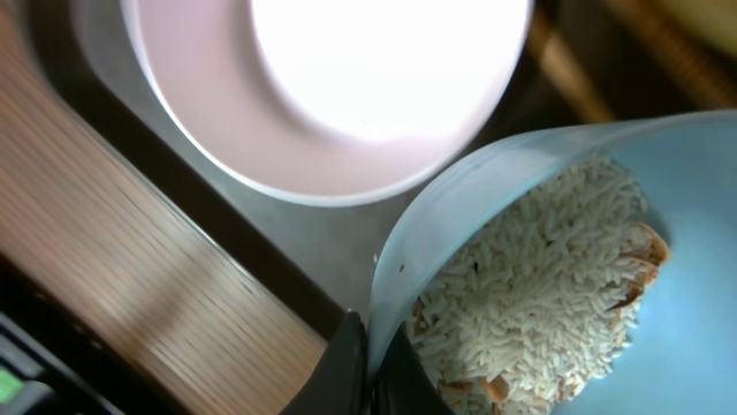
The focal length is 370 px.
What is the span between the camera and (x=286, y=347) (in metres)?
0.206

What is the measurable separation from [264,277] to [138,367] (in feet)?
0.380

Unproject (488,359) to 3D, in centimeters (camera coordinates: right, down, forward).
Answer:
(4.4, 5.5, 13.4)

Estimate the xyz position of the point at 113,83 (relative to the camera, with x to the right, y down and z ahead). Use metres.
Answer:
(-0.115, -0.056, 0.169)

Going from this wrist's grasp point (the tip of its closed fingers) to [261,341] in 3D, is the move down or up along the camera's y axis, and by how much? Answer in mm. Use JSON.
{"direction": "down", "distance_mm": 40}

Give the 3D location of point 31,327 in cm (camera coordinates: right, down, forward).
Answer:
(-18.3, 6.7, 20.4)

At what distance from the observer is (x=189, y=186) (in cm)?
17.6

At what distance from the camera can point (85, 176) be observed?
187 mm

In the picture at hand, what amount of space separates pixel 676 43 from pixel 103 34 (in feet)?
0.775

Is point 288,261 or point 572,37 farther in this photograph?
point 288,261

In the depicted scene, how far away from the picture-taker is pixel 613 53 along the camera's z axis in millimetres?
145

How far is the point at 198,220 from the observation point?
0.171 metres

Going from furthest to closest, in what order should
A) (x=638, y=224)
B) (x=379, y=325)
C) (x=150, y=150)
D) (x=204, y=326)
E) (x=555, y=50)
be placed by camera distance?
(x=204, y=326) > (x=150, y=150) > (x=555, y=50) > (x=638, y=224) > (x=379, y=325)

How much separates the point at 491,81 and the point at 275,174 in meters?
0.078

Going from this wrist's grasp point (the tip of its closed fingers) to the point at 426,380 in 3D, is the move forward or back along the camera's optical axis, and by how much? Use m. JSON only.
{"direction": "back", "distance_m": 0.034}

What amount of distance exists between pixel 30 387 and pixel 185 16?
0.703ft

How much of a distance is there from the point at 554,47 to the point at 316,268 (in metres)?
0.142

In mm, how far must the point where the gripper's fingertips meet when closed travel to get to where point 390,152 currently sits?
84

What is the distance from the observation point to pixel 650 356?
0.435 ft

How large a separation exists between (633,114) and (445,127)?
8.3 centimetres

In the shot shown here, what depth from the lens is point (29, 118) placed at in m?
0.180

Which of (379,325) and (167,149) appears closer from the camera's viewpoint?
(379,325)

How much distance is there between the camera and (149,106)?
171 mm

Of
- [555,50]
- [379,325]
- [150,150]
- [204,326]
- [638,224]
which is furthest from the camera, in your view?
[204,326]

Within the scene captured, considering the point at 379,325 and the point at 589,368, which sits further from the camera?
the point at 589,368

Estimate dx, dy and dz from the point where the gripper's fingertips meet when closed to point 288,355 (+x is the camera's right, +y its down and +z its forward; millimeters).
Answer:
(-43, 49, 113)

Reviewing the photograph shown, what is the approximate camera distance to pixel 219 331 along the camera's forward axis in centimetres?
20.7
